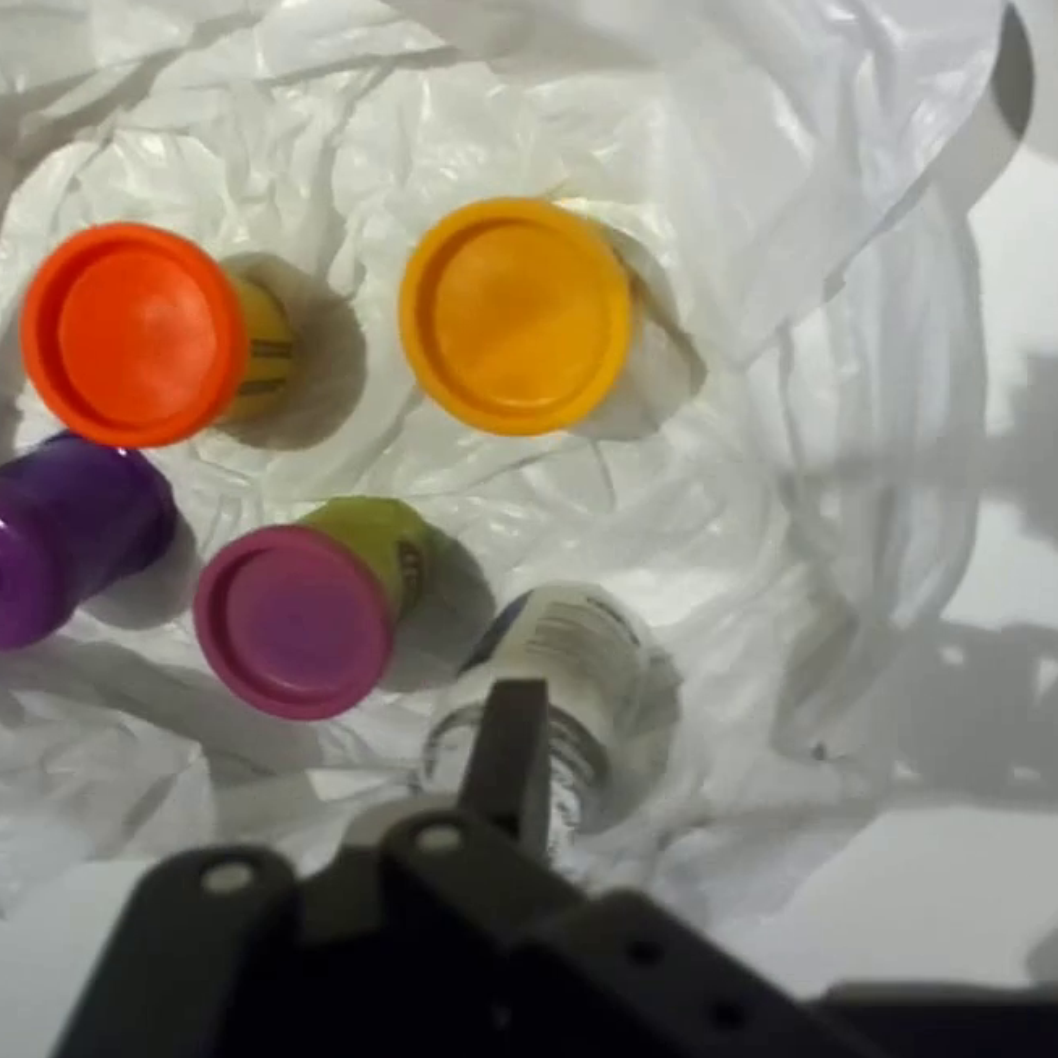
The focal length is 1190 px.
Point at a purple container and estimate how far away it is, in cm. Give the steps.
Pixel: (38, 531)
Edges: (6, 465), (72, 613)
Size in pixels = √((72 − 6)² + (613 − 465)²) = 162 px
Actual size ≈ 4.3 cm
Depth = focal length × actual size / size in pixels = 1190 × 4.3 / 162 = 31.6 cm
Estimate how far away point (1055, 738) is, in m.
0.33
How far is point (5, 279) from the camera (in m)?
0.32
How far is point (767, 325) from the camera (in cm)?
26.6
